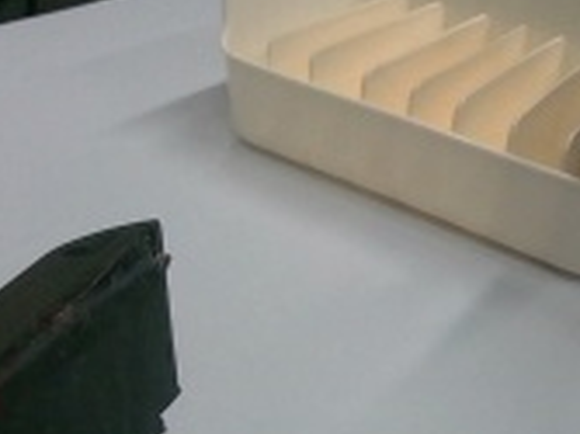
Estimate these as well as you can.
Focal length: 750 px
[INFO] estimated depth of the point at [1, 12]: 253.2 cm.
[INFO] camera depth of the point at [50, 237]: 32.5 cm.
[INFO] the point at [359, 81] distance to camera: 36.4 cm.
[INFO] the point at [571, 157] depth (from camera): 29.1 cm.
[INFO] distance camera to the point at [248, 373]: 26.1 cm.
